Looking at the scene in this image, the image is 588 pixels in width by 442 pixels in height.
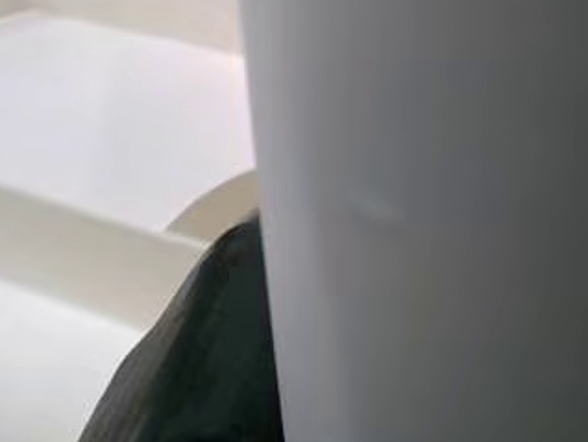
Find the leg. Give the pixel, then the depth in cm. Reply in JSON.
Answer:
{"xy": [555, 150], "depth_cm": 4.8}

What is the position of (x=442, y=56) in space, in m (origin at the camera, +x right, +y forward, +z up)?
(0.010, 0.047, 0.011)

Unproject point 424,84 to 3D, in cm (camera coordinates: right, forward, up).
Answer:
(0.9, 4.9, 0.9)

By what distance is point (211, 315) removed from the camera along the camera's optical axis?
0.07 m

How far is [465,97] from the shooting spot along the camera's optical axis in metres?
0.05

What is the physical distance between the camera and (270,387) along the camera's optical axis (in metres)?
0.06

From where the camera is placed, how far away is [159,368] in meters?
0.07

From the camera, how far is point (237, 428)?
0.06m

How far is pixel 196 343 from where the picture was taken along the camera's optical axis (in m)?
0.07

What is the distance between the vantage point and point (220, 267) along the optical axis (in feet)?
0.24

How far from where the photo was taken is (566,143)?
47 mm
